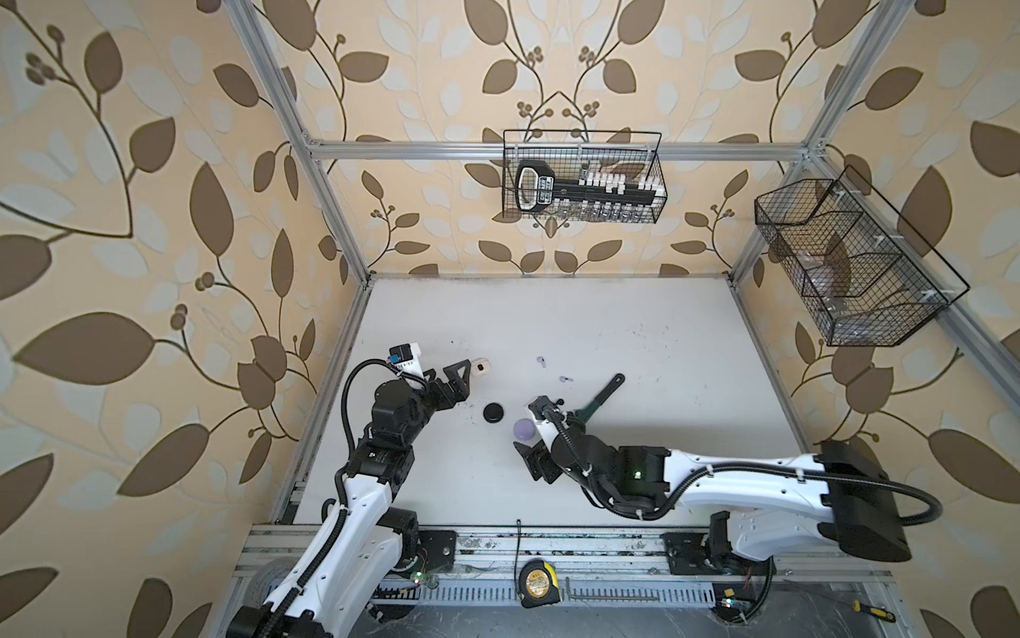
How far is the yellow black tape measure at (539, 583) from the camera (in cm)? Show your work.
Physical span ≈ 7.4 cm
Edge pixels: (518, 583), (560, 583)
Span in the image = 560 - 518 = 42 px
Focal length ≈ 390 px
Distance = focal length × physical span / span in the image = 390 × 7.4 / 42 = 68.7 cm
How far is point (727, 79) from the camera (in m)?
0.824
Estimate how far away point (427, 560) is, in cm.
73.7
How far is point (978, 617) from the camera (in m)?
0.597
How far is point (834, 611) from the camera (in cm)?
69.3
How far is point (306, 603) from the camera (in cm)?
42.2
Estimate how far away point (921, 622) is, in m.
0.674
